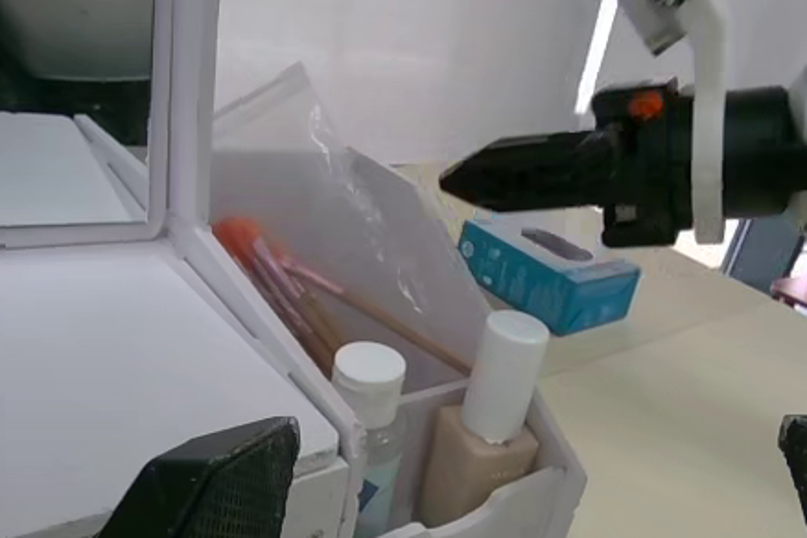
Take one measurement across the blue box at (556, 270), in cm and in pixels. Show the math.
Physical size ≈ 13.9 cm
Opposite edges: (477, 218), (624, 316)
Size in pixels = √((624 − 477)² + (316 − 218)²) = 177 px
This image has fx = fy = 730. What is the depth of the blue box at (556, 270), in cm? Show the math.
Distance = focal length × physical size / size in pixels = 730 × 13.9 / 177 = 57.3 cm
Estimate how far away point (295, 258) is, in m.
0.309
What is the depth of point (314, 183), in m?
0.333
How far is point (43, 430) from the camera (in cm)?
17.3
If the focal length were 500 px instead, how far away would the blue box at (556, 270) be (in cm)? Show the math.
Distance = focal length × physical size / size in pixels = 500 × 13.9 / 177 = 39.3 cm
